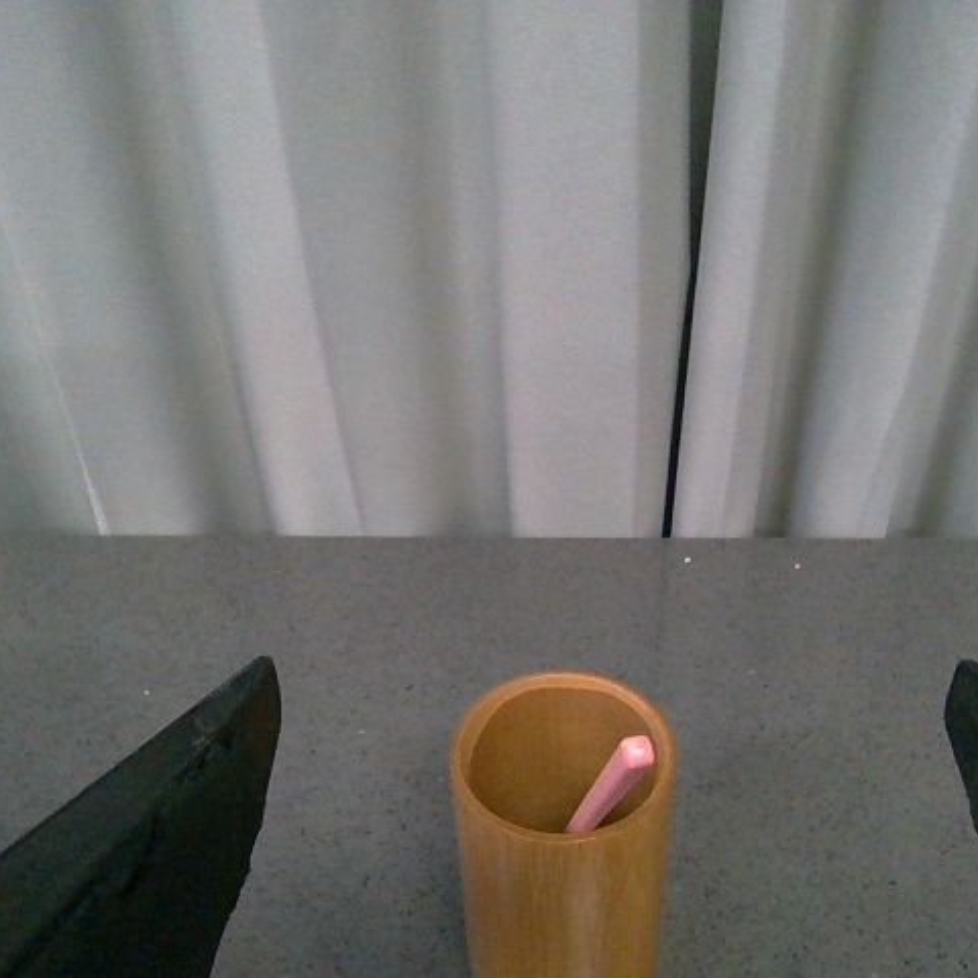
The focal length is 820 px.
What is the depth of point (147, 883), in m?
0.074
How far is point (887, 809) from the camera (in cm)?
42.1
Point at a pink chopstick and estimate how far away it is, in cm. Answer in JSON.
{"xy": [636, 754], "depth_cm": 19.8}
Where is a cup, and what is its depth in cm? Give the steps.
Pixel: (563, 905)
Edges: (457, 825), (667, 825)
Span in the image = 667 − 457 = 210 px
True span ≈ 7.1 cm
Distance = focal length × true span / span in the image = 820 × 7.1 / 210 = 27.7 cm
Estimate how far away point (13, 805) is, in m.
0.432
